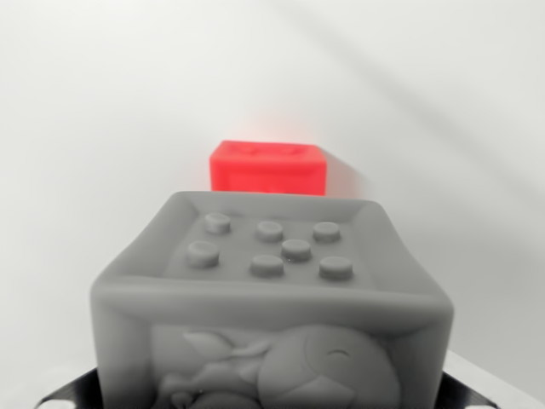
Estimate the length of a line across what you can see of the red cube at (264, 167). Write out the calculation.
True size ≈ 5.2 cm
Edge pixels: (209, 165), (325, 170)
Size in the image = √((325 - 209)² + (170 - 165)²) = 116 px
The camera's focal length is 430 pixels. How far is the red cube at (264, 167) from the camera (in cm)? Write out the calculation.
Distance from the camera = focal length × true size / size in the image = 430 × 5.2 / 116 = 19.3 cm
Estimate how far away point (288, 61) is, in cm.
22.9
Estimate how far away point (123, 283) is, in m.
0.068
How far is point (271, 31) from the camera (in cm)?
22.4
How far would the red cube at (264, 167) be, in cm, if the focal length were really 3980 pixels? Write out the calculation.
Distance from the camera = focal length × true size / size in the image = 3980 × 5.2 / 116 = 178.4 cm
